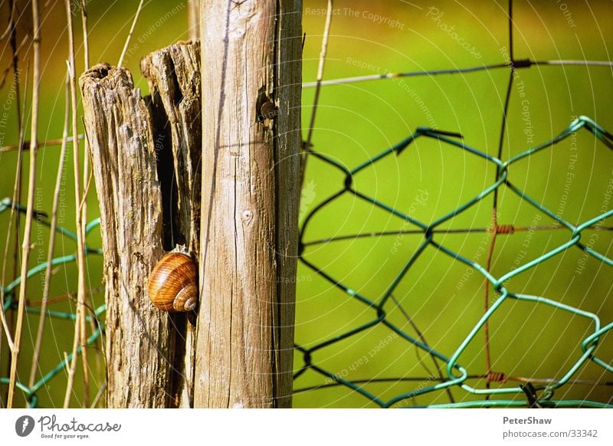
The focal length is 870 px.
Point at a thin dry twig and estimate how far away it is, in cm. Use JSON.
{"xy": [51, 243], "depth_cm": 58.4}
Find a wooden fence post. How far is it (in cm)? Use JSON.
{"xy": [128, 238], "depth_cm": 55.0}
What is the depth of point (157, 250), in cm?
55.2
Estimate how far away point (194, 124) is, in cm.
55.0
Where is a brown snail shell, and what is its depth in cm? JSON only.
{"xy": [174, 283], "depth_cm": 53.5}
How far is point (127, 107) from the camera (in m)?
0.54
